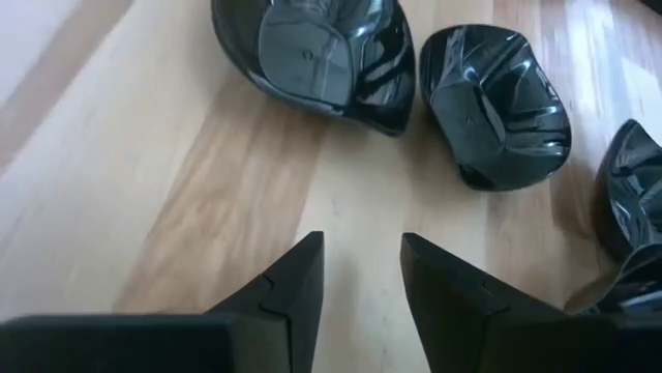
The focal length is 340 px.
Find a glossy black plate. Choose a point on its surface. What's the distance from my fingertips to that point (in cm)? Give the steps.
Where the fingertips would meet: pixel (363, 246), depth ≈ 10.9 cm
Glossy black plate: pixel (323, 51), depth ≈ 13.8 cm
Ahead = object depth - fingertip depth = 13.8 - 10.9 = 2.9 cm
Right of the fingertips ≈ -1.4 cm
Down from the fingertips ≈ -7.5 cm
Total distance = √(ahead² + right² + down²) = √(2.9² + (-1.4)² + (-7.5)²) = 8.2 cm
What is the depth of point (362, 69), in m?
0.137
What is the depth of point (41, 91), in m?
0.121
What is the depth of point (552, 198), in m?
0.179
